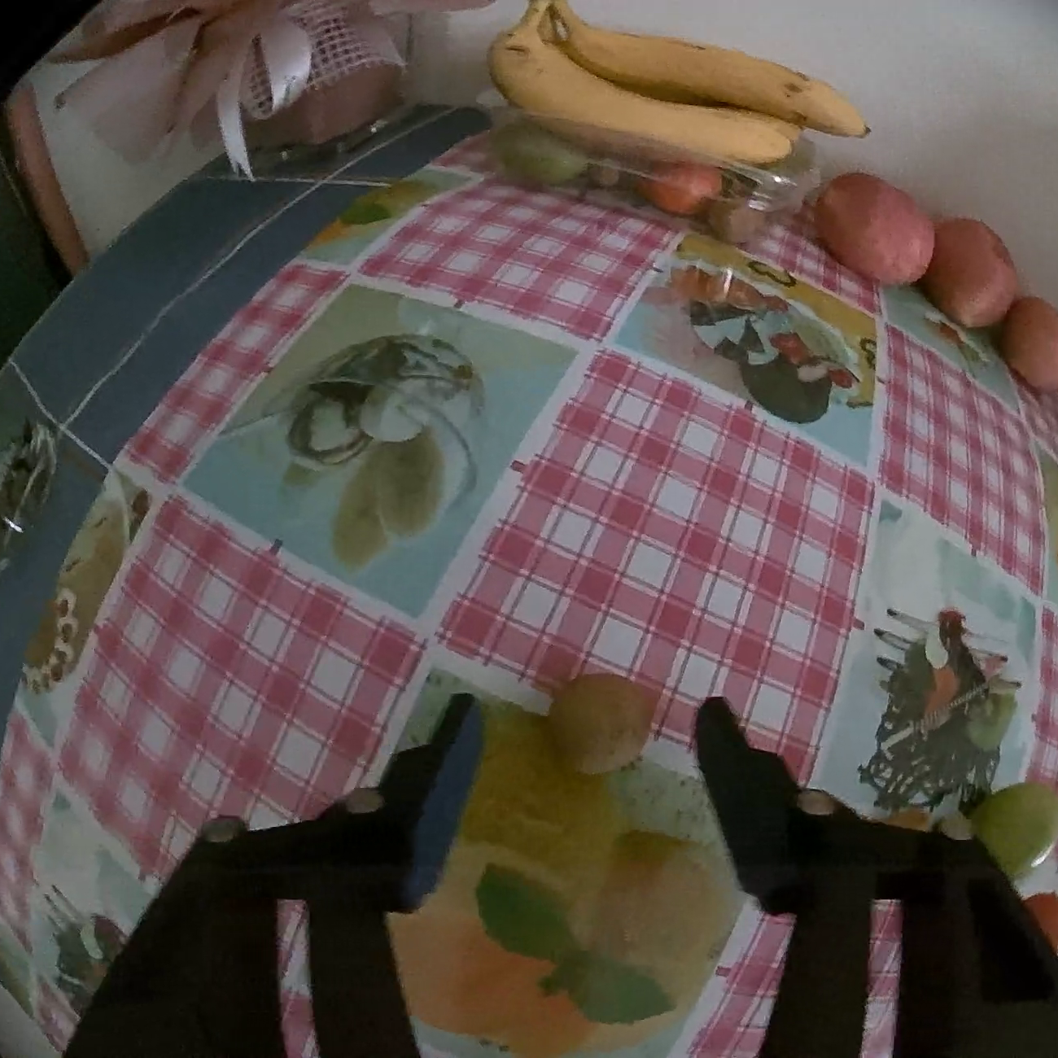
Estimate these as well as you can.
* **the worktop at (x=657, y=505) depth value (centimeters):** 15.6
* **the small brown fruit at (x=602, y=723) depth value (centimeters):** 11.2
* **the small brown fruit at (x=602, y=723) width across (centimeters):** 2.5
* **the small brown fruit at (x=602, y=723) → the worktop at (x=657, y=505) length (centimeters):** 7.4
